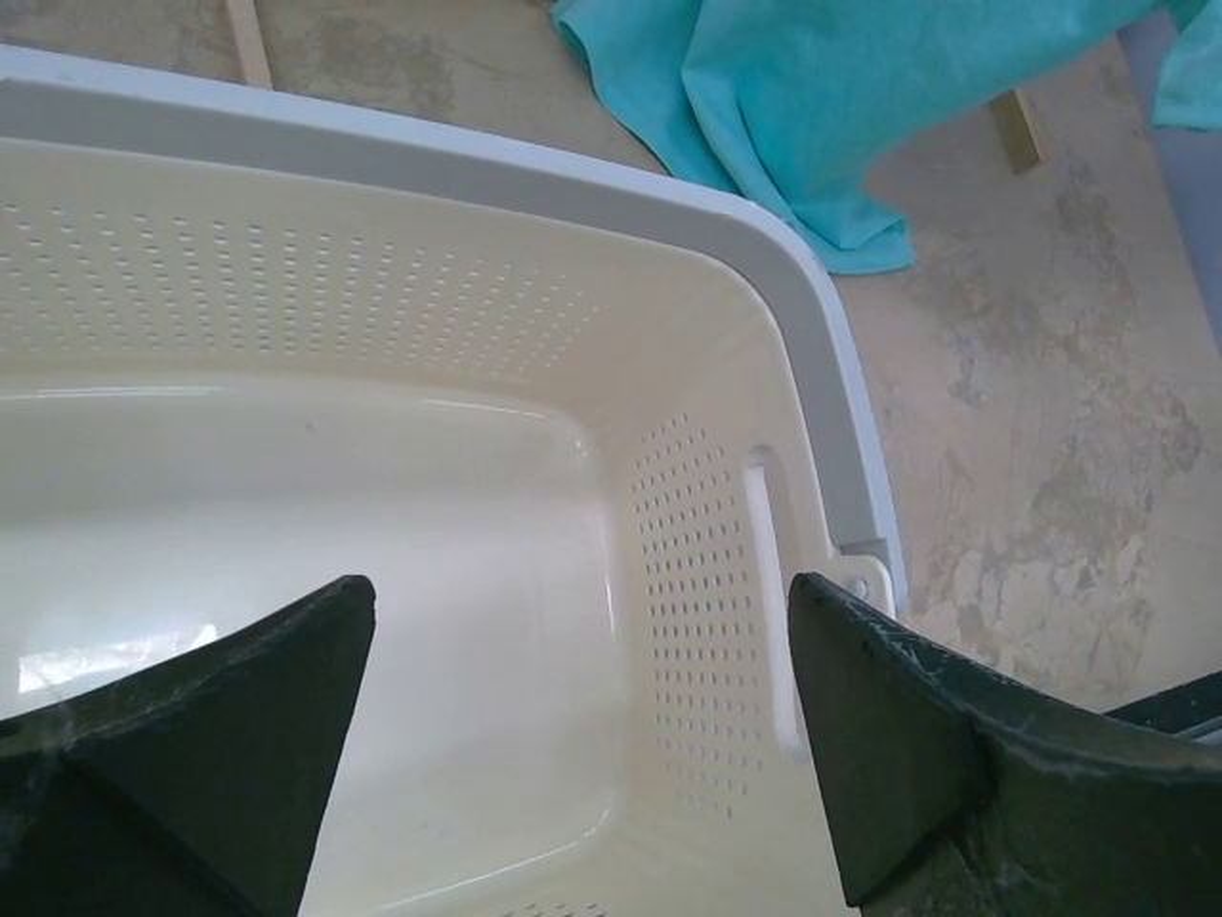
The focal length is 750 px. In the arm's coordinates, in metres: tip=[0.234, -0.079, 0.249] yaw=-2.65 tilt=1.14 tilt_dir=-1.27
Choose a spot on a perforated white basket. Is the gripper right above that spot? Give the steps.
Perforated white basket: at (319, 342)
Spot straight below the gripper: (411, 637)
Error right in the picture ≈ -0.054 m
Error up in the picture ≈ 0.119 m
Picture right, in the arm's axes = (cos(yaw), sin(yaw)) = (cos(-2.65), sin(-2.65)) = (-0.882, -0.472)
Picture up, in the arm's axes = (-sin(yaw), cos(yaw)) = (0.472, -0.882)
Move = error right × picture right + error up × picture up = -0.054 × (-0.882, -0.472) + 0.119 × (0.472, -0.882) = (0.104, -0.079) m
Goal = tip + move = (0.234, -0.079) + (0.104, -0.079) = (0.338, -0.158) m
Distance to move = √(0.104² + (-0.079)²) = 0.131 m
Lined up (within 0.02 m)? 0.131 ≥ 0.02, so no
